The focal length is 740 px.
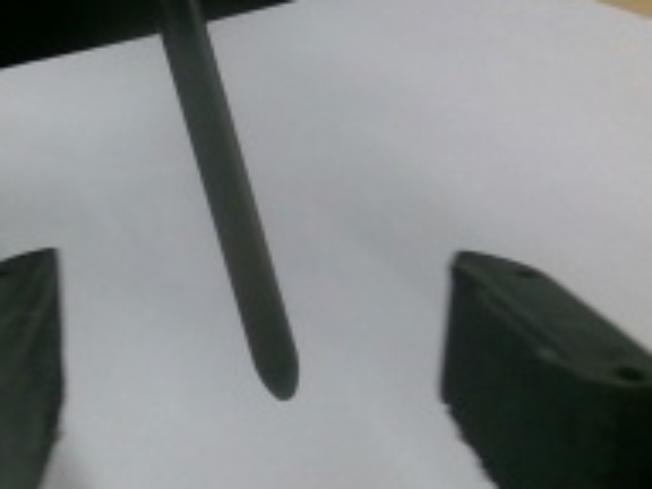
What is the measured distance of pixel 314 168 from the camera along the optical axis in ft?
1.229

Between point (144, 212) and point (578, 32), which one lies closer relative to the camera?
point (144, 212)

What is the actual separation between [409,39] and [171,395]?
340mm

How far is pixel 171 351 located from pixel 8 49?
66.8cm

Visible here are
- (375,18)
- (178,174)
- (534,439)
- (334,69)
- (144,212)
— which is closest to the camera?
(534,439)

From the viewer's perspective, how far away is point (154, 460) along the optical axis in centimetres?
22.8

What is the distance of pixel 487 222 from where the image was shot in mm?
332

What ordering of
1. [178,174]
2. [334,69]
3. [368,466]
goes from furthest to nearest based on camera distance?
[334,69], [178,174], [368,466]

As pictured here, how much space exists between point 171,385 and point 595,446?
0.198 m

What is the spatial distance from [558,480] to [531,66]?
41.5 cm

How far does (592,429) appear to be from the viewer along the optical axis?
7.5 cm

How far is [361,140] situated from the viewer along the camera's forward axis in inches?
15.64

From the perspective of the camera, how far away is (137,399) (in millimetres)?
249

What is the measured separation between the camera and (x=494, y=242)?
321mm

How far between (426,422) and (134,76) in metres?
0.338

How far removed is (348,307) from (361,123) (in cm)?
15.5

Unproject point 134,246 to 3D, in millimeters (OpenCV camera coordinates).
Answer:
(-87, 1, 324)

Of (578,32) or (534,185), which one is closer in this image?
(534,185)

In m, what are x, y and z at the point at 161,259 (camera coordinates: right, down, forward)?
(-0.072, 0.007, 0.315)

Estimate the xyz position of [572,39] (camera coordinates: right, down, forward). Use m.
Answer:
(0.148, -0.127, 0.493)

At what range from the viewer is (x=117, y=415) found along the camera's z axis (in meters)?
0.242

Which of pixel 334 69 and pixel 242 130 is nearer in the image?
pixel 242 130

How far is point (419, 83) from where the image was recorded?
1.480 ft
